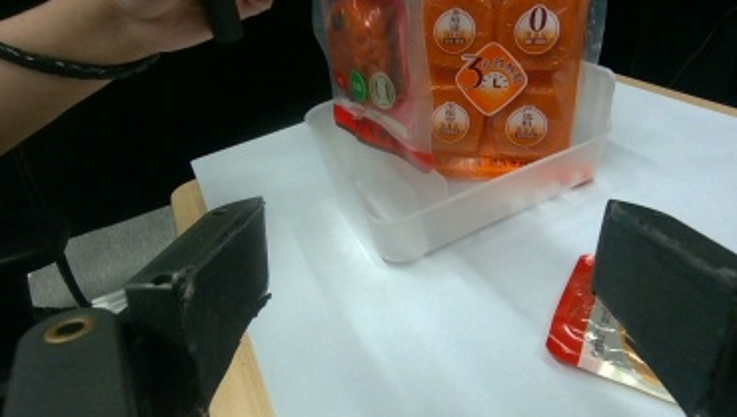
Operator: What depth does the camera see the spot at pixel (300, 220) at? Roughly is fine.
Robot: 16 inches
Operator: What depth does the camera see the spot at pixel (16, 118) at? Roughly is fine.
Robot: 13 inches
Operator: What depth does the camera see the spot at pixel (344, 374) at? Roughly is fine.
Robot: 11 inches
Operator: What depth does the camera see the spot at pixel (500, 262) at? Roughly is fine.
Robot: 13 inches
